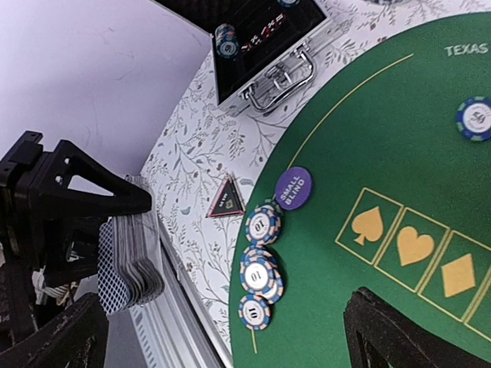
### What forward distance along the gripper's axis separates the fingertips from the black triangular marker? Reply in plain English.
The approach depth from the fingertips to the black triangular marker is about 0.248 m.

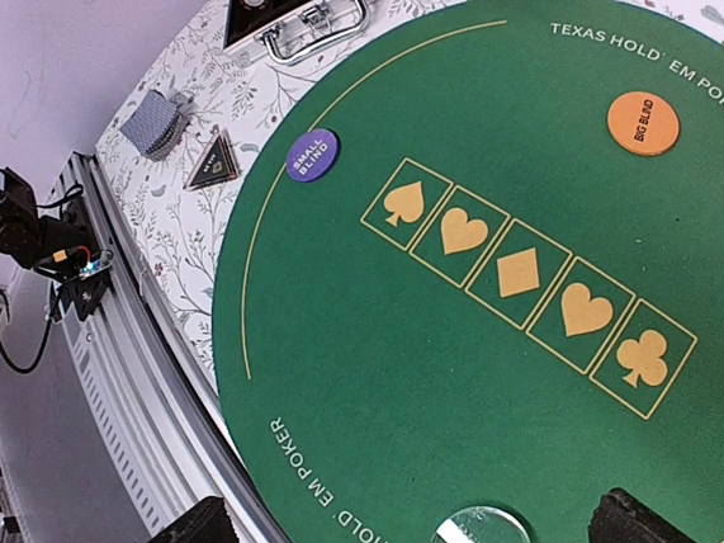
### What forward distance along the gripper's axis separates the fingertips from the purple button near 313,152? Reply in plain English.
The approach depth from the fingertips to the purple button near 313,152 is about 0.275 m.

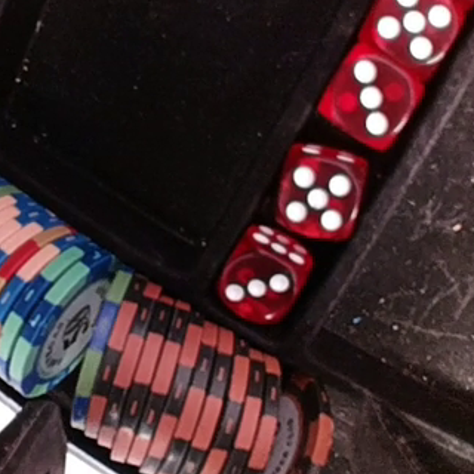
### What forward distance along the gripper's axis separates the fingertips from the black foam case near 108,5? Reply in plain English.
The approach depth from the fingertips to the black foam case is about 0.059 m.

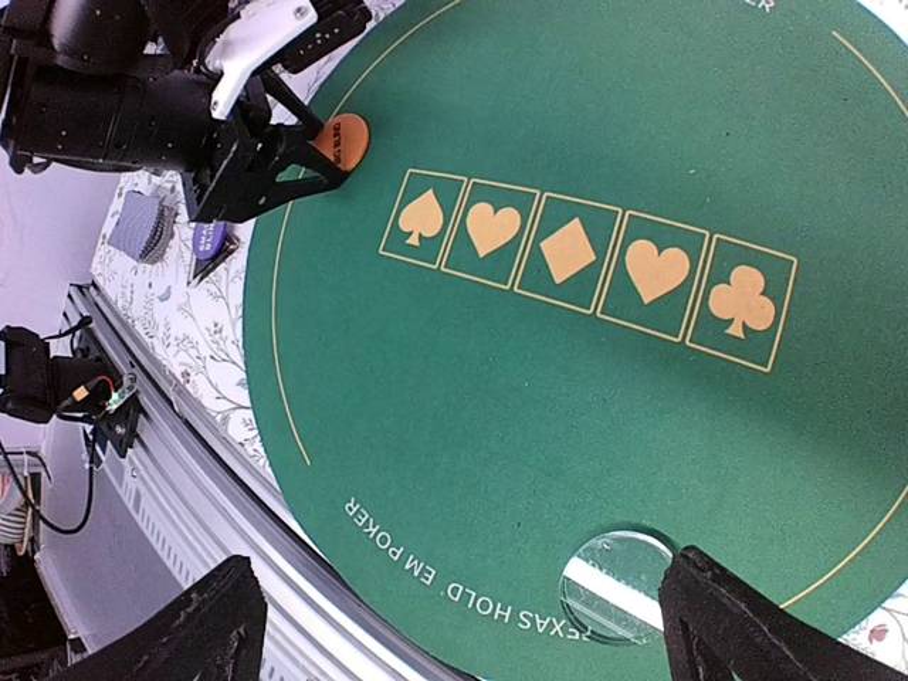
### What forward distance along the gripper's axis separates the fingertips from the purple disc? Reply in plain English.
The approach depth from the fingertips to the purple disc is about 0.294 m.

